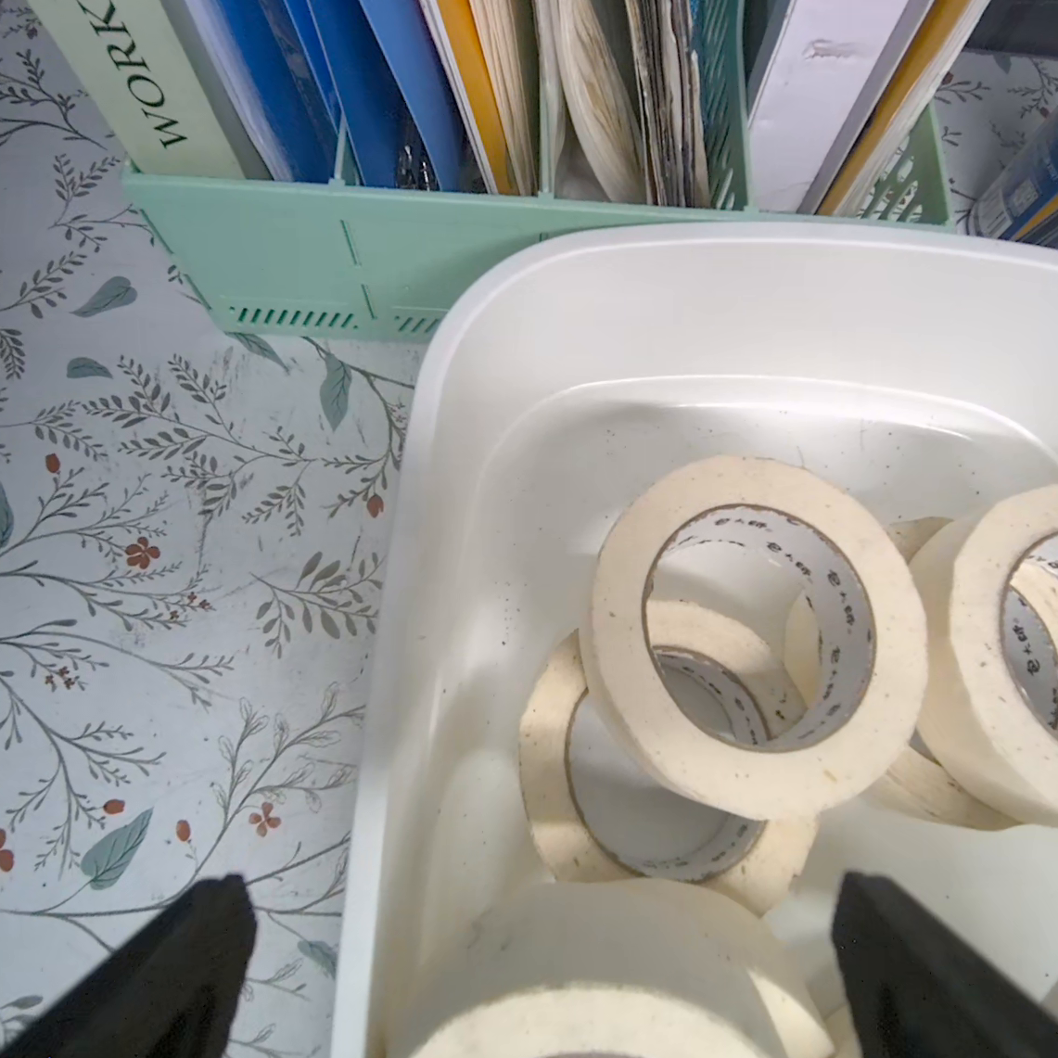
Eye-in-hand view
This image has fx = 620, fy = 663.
how wide would u say the roll at (767, 507) is
Report lengths in m. Digits only.
Answer: 0.115
